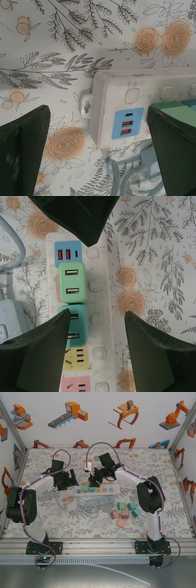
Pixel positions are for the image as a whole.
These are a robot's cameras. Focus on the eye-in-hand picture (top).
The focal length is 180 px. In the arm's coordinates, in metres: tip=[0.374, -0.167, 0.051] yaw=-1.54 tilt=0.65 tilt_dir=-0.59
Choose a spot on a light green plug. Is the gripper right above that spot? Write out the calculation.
Light green plug: at (180, 114)
Spot straight below the gripper: (82, 92)
Error right in the image ≈ 0.082 m
Error up in the image ≈ -0.016 m
Image right, in the arm's axes = (cos(yaw), sin(yaw)) = (cos(-1.54), sin(-1.54)) = (0.031, -1.000)
Image up, in the arm's axes = (-sin(yaw), cos(yaw)) = (1.000, 0.031)
Move = error right × image right + error up × image up = 0.082 × (0.031, -1.000) + (-0.016) × (1.000, 0.031) = (-0.013, -0.082) m
Goal = tip + move = (0.374, -0.167) + (-0.013, -0.082) = (0.361, -0.249) m
Length of the move = √((-0.013)² + (-0.082)²) = 0.083 m
Lined up (within 0.02 m)? 0.083 ≥ 0.02, so no
